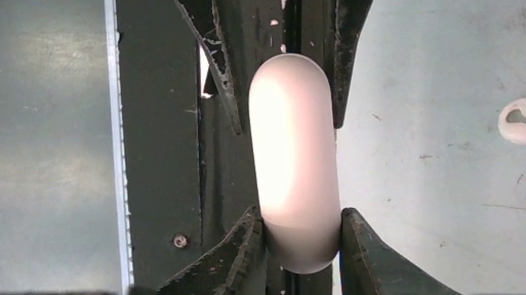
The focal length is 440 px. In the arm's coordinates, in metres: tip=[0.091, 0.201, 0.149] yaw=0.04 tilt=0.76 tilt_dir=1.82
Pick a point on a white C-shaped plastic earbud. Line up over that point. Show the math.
White C-shaped plastic earbud: pixel (515, 131)
Where the gripper would land: (303, 215)
Offset right in the picture ≈ 0.097 m
Offset up in the picture ≈ 0.018 m
Picture right, in the arm's axes = (cos(yaw), sin(yaw)) = (cos(0.04), sin(0.04)) = (0.999, 0.040)
Picture up, in the arm's axes = (-sin(yaw), cos(yaw)) = (-0.040, 0.999)
Move = offset right * picture right + offset up * picture up = 0.097 * (0.999, 0.040) + 0.018 * (-0.040, 0.999) = (0.096, 0.022) m
Goal = tip + move = (0.091, 0.201) + (0.096, 0.022) = (0.187, 0.223) m
Distance to move = sqrt(0.096^2 + 0.022^2) = 0.098 m
Lined up before the move (within 0.02 m)? 0.098 >= 0.02, so no
